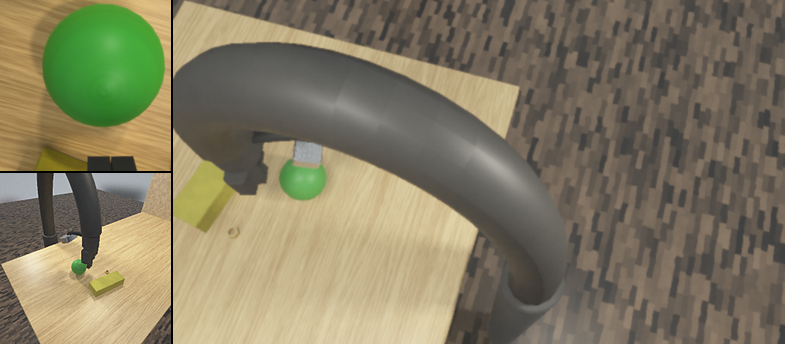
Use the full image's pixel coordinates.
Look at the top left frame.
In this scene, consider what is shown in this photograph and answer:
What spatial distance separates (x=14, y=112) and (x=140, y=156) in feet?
0.371

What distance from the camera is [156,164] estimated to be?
19.0 centimetres

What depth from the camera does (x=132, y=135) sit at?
180mm

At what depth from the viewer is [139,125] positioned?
176 mm

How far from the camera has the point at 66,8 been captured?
0.143 m

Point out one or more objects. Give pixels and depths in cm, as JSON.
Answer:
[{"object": "ball", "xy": [103, 65], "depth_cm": 8.9}]

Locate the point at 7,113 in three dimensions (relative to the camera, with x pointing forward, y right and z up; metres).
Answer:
(0.177, -0.063, -0.023)

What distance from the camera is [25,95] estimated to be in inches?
6.70

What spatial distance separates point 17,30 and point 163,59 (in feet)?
0.326

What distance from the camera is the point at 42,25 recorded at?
14.8 cm

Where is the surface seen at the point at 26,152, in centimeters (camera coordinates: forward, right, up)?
(19.2, -5.2, -5.9)

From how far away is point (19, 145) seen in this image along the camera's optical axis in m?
0.189

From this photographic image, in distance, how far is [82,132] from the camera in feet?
0.594
